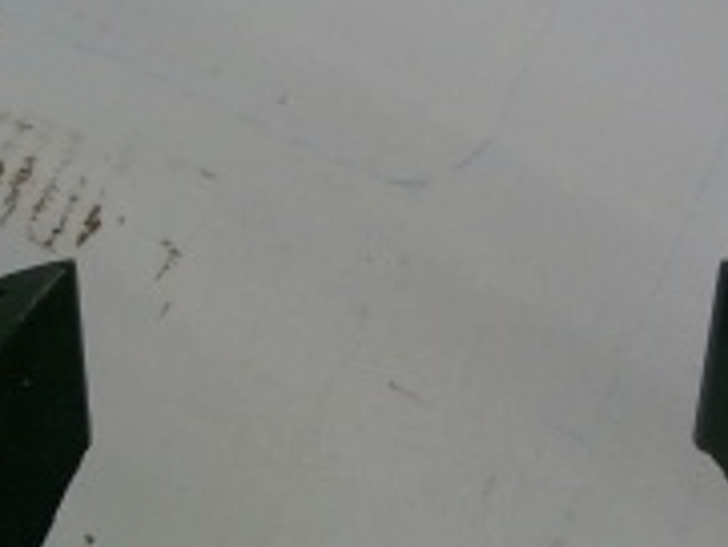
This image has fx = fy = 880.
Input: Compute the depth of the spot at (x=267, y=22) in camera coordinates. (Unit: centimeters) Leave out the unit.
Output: 32.9
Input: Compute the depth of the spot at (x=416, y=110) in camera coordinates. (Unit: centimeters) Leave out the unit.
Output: 31.6
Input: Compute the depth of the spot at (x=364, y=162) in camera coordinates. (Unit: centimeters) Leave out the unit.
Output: 31.4
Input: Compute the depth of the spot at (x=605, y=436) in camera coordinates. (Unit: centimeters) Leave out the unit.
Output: 28.6
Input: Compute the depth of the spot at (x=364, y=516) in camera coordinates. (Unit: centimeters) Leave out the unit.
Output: 28.7
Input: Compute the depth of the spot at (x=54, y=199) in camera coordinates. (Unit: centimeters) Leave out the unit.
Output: 32.0
